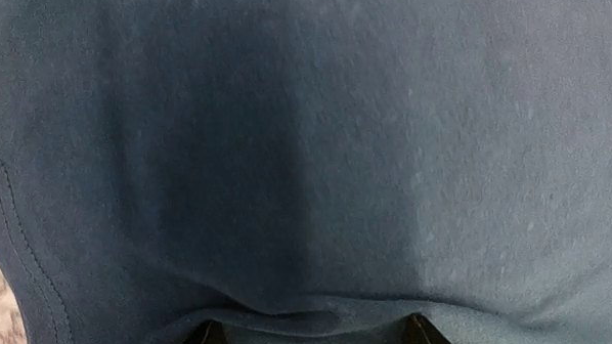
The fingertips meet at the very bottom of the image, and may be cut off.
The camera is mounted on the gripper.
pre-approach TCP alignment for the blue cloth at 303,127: Left: 0.003m / up: 0.057m.
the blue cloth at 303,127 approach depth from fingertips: 0.020m.
